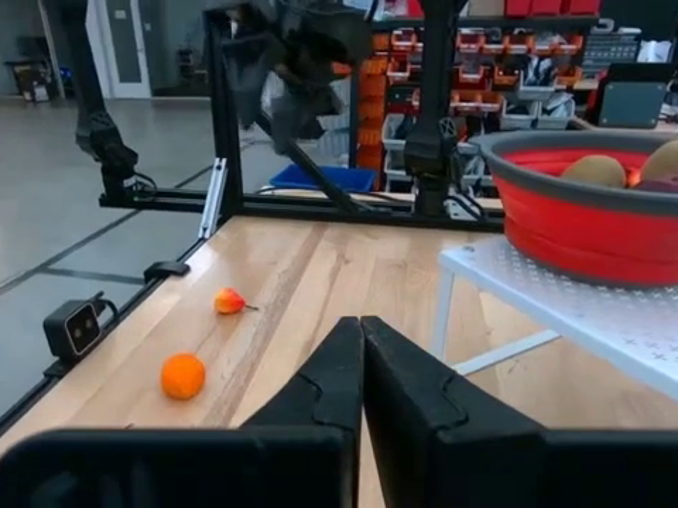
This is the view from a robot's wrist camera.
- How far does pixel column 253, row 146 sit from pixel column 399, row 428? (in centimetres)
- Straight line: 469.6 cm.
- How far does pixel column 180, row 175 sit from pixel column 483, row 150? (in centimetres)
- Straight line: 356.9 cm.
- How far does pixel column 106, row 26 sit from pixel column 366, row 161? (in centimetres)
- Straight line: 454.6 cm.
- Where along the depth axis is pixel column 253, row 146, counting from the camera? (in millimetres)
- Around 4549 mm.
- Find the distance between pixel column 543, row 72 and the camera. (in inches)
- Depth: 82.9 in.
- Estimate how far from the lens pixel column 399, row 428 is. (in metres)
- Pixel column 399, row 428 sits about 0.072 m away.
